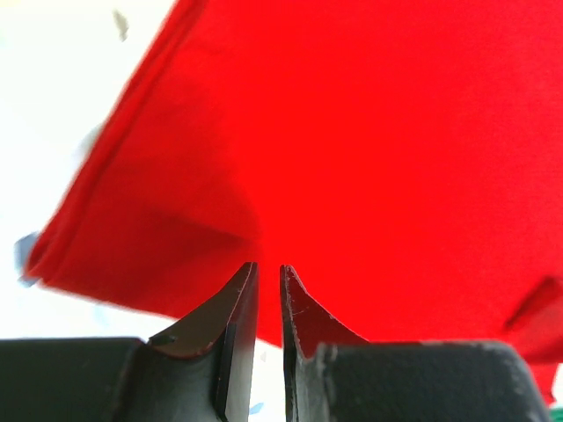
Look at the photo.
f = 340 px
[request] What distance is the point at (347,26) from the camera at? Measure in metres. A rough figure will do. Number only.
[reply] 0.15
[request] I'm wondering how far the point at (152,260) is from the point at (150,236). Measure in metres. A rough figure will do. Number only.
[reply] 0.01
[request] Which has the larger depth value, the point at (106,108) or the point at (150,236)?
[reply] point at (150,236)
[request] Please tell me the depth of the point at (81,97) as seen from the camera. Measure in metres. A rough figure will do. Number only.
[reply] 0.12
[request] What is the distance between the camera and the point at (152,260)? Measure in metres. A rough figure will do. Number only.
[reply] 0.15
